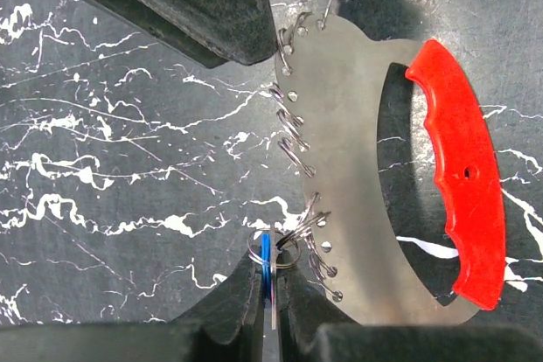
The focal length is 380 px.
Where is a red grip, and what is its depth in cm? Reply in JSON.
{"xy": [467, 175], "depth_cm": 16.4}
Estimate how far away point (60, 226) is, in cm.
35.1
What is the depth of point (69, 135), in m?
0.32
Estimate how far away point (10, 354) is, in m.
0.03
